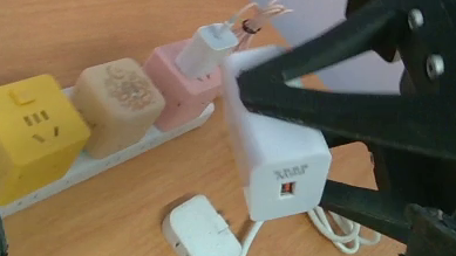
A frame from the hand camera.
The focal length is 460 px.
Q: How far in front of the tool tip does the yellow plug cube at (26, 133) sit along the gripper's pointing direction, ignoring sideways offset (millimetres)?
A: 172
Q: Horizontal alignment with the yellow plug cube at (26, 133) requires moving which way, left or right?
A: left
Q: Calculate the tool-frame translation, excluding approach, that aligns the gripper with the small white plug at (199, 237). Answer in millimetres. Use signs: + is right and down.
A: [-3, 229]
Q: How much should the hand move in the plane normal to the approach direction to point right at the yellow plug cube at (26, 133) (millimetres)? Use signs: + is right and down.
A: [-113, 91]
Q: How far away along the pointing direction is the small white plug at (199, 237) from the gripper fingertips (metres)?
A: 0.22
